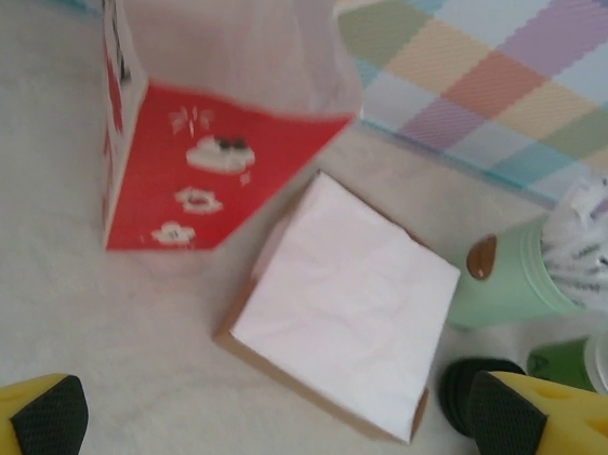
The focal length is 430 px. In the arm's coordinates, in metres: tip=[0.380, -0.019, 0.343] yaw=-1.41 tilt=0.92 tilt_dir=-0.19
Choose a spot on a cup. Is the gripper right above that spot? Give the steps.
Cup: pixel (507, 286)
Going straight down, the gripper lands at: (125, 406)
Gap right in the picture ≈ 0.355 m
Gap up in the picture ≈ 0.112 m
Picture right, in the arm's axes = (cos(yaw), sin(yaw)) = (cos(-1.41), sin(-1.41)) = (0.160, -0.987)
Picture up, in the arm's axes = (-sin(yaw), cos(yaw)) = (0.987, 0.160)
Move = gap right × picture right + gap up × picture up = 0.355 × (0.160, -0.987) + 0.112 × (0.987, 0.160) = (0.167, -0.332) m
New position = tip + move = (0.380, -0.019) + (0.167, -0.332) = (0.547, -0.351) m
Length of the move = √(0.167² + (-0.332)²) = 0.372 m
Lined up (within 0.02 m)? 0.372 ≥ 0.02, so no
